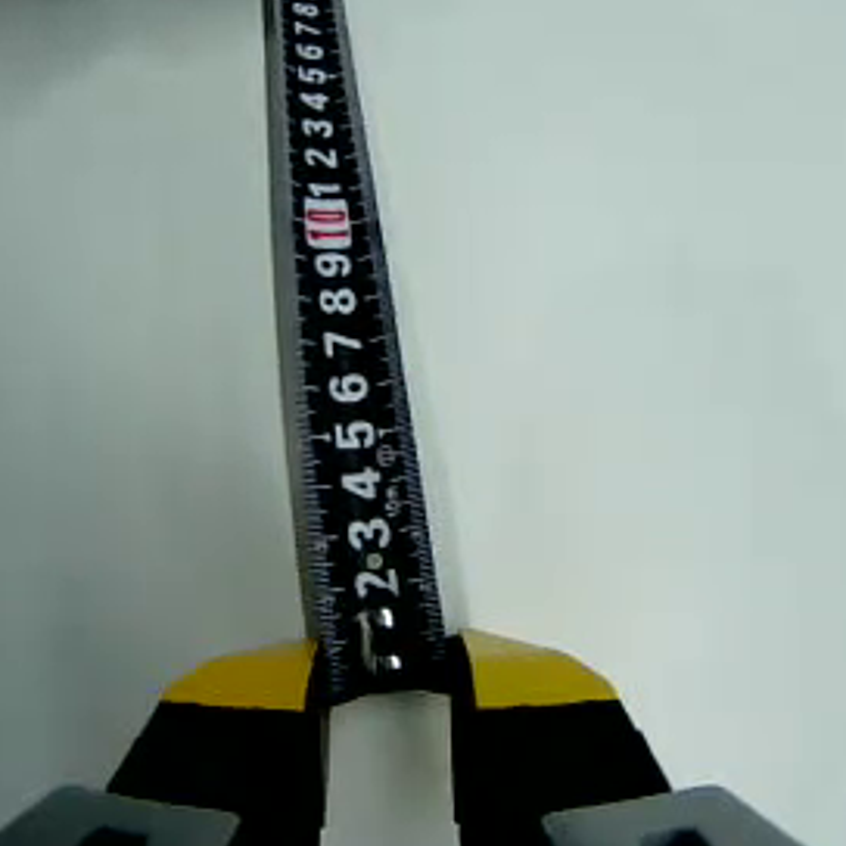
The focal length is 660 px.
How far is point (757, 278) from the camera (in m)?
0.152
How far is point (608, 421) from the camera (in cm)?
14.1
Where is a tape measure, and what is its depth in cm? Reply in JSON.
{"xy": [356, 471], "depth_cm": 12.7}
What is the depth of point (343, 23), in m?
0.177
